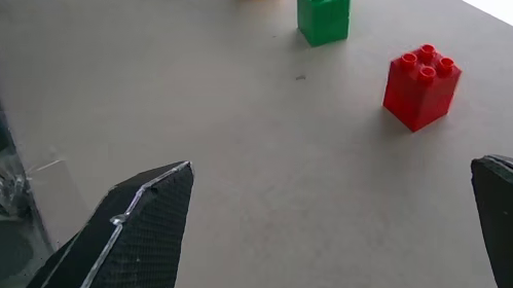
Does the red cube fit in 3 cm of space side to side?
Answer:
No
